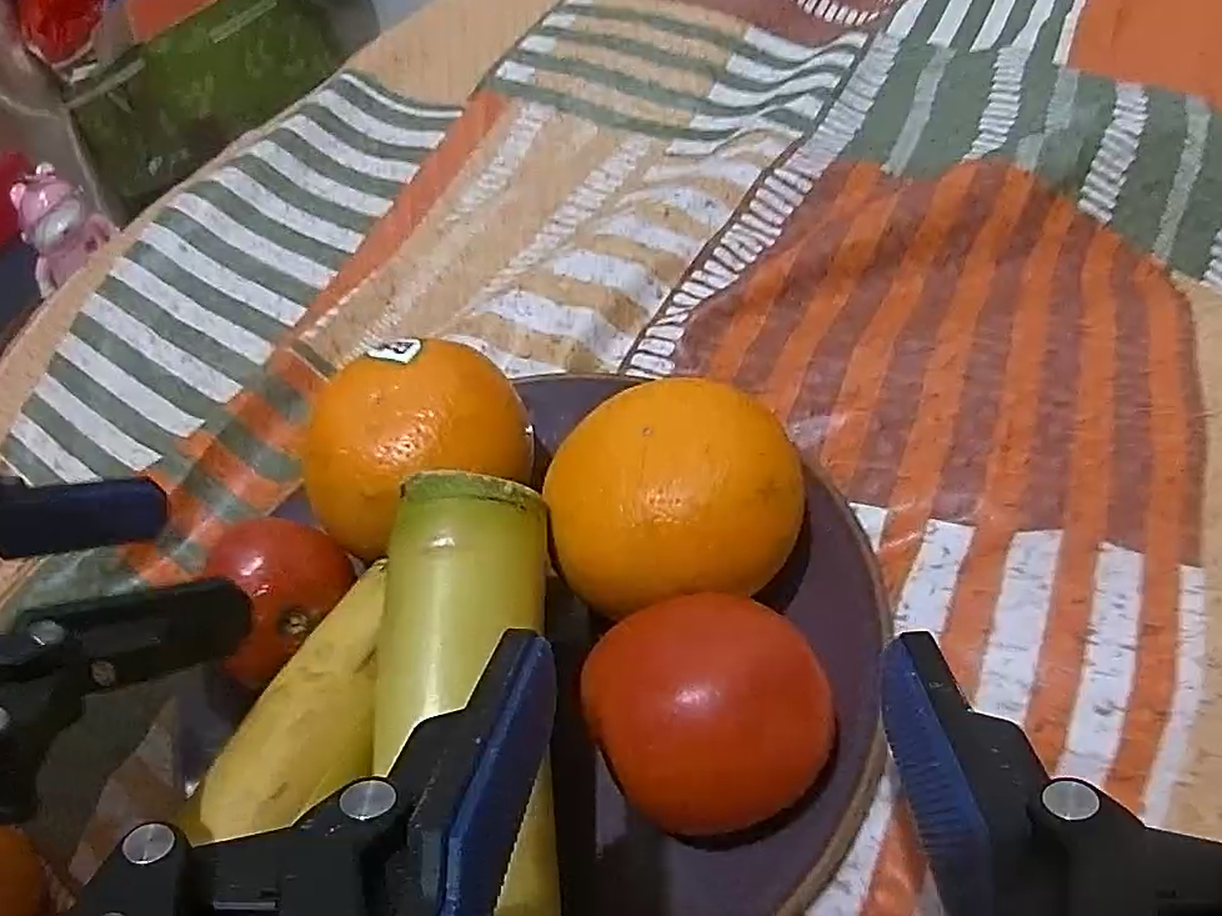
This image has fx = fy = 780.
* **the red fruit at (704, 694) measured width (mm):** 44
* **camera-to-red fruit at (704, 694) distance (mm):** 134
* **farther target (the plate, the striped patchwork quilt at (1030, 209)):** striped patchwork quilt
